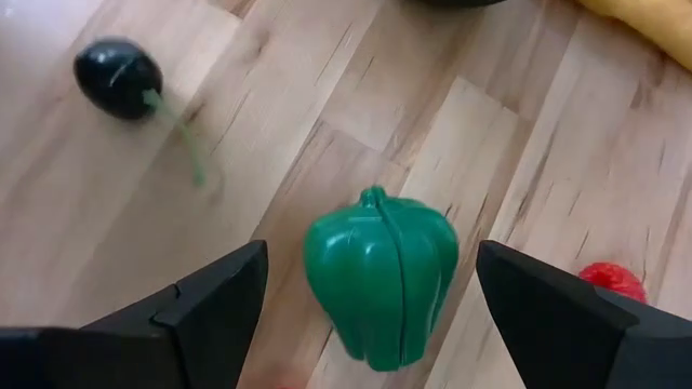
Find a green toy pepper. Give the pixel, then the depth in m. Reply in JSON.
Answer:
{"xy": [381, 275], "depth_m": 0.097}

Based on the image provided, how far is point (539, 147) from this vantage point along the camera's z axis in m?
0.162

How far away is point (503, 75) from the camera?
162 mm

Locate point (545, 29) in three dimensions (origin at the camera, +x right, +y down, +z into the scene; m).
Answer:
(0.096, -0.082, 0.169)

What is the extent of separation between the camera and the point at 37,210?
11.6cm

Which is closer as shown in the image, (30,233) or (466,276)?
(30,233)

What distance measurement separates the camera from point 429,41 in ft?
0.508

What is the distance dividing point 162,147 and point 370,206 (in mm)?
79

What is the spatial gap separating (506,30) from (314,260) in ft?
0.467

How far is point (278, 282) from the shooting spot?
0.131 m

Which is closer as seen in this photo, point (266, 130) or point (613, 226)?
point (266, 130)

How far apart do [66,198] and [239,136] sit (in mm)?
61

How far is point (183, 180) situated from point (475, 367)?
5.41 inches

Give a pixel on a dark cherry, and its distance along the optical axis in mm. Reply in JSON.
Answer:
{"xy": [117, 76], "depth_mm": 108}

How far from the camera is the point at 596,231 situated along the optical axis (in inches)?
6.46

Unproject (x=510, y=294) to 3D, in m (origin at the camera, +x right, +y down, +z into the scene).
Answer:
(0.042, 0.025, 0.089)

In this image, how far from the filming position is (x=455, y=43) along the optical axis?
0.517ft

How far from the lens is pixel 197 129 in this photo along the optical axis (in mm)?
130

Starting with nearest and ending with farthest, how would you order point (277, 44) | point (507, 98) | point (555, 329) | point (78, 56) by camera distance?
point (555, 329) < point (78, 56) < point (277, 44) < point (507, 98)
